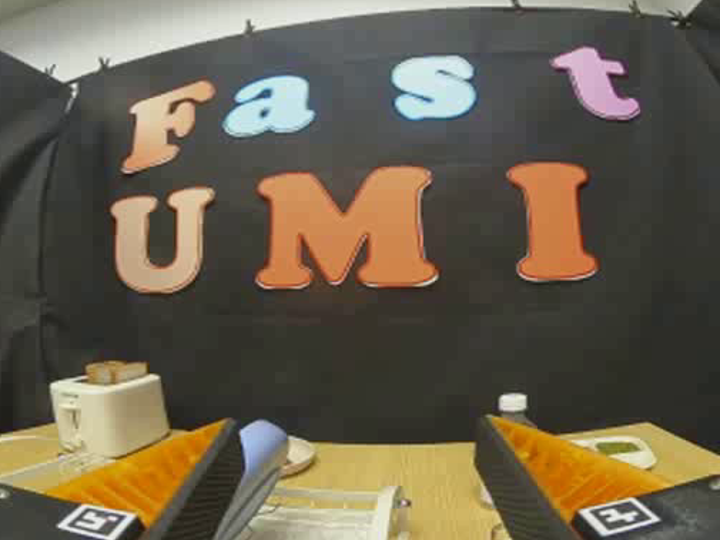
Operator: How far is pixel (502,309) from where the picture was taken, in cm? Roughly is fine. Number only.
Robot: 75
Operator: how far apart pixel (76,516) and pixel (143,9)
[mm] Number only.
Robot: 1717
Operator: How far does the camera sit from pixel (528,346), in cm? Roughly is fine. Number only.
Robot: 74
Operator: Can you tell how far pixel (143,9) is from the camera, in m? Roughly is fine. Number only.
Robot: 1.22
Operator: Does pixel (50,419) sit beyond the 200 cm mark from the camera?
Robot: no
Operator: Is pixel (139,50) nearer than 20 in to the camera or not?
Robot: no
